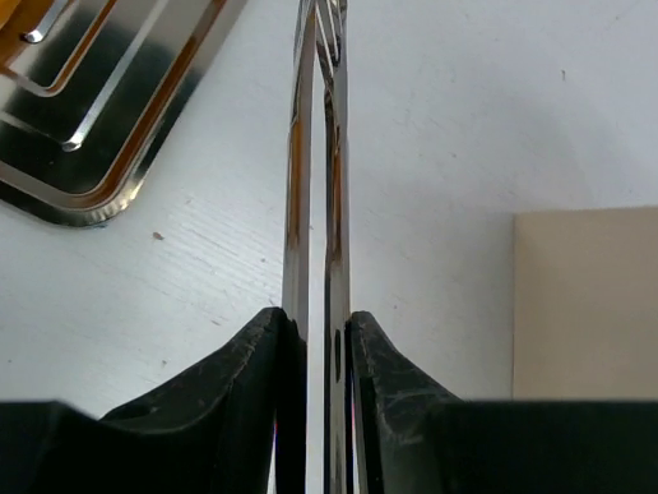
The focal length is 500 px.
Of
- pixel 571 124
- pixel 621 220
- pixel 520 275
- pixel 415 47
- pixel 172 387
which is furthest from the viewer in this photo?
pixel 571 124

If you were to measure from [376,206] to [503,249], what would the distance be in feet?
0.45

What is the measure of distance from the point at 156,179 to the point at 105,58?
0.08 meters

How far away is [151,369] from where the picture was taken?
0.31m

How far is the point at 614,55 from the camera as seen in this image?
0.52 m

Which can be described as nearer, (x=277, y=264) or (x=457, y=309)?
(x=277, y=264)

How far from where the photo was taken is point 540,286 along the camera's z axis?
0.42 metres

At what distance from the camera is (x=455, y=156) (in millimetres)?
423

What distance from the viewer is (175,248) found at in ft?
1.05

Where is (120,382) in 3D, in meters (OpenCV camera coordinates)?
(-0.128, 0.083, 0.304)

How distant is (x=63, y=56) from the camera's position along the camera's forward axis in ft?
0.96

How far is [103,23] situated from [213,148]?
9.5cm

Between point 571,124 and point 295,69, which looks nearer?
point 295,69

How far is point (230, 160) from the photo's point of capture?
337 mm

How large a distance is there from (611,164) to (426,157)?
23.9 cm

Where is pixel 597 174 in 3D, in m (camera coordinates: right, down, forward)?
(0.273, -0.074, 0.504)

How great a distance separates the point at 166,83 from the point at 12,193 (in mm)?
111

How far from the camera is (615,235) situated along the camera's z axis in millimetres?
351

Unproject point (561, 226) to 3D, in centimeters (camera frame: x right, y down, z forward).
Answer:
(18.9, -1.6, 40.4)

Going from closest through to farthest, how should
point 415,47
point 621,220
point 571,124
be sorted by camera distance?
point 621,220 → point 415,47 → point 571,124

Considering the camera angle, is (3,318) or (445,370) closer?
(3,318)

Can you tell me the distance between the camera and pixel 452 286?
1.376ft

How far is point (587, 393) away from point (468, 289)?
4.75 inches
